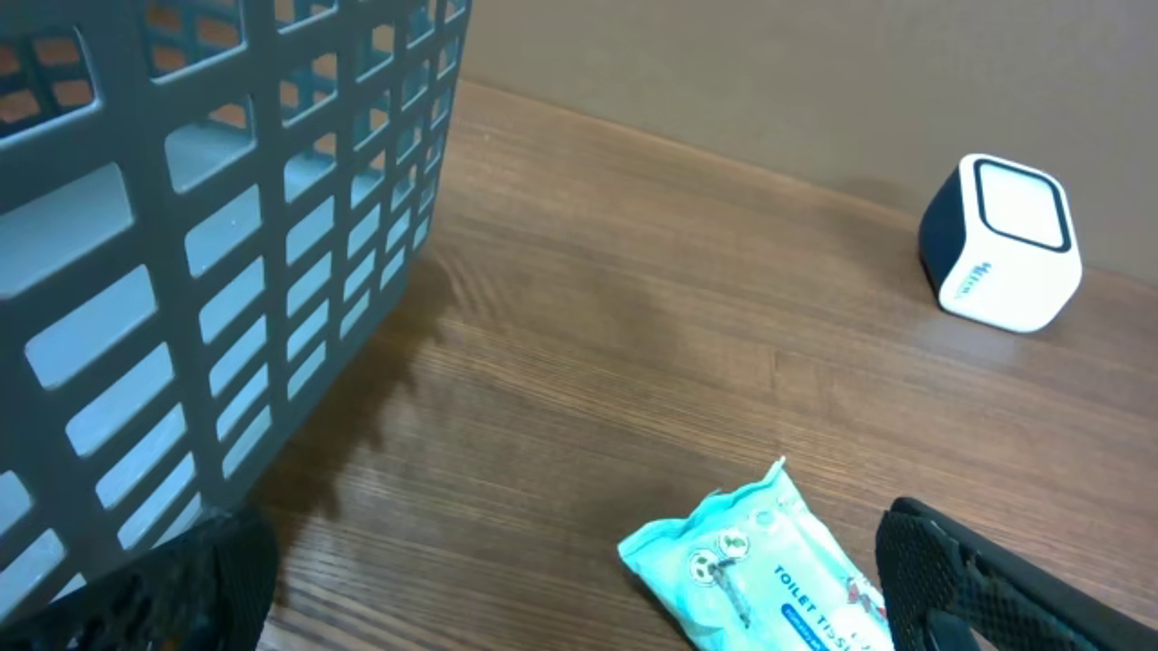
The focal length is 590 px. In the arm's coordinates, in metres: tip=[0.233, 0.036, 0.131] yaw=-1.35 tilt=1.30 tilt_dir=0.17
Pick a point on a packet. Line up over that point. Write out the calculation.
Packet: pixel (746, 568)
Going straight down, the gripper lands: below the picture
Error right in the picture ≈ 0.088 m
Error up in the picture ≈ 0.055 m
Picture right, in the arm's axes = (cos(yaw), sin(yaw)) = (cos(-1.35), sin(-1.35)) = (0.219, -0.976)
Picture up, in the arm's axes = (-sin(yaw), cos(yaw)) = (0.976, 0.219)
Move = error right · picture right + error up · picture up = 0.088 · (0.219, -0.976) + 0.055 · (0.976, 0.219) = (0.073, -0.074) m
Target = tip + move = (0.233, 0.036) + (0.073, -0.074) = (0.306, -0.038) m
Distance to move = √(0.073² + (-0.074)²) = 0.104 m
Already lined up (within 0.02 m)? 0.104 ≥ 0.02, so no
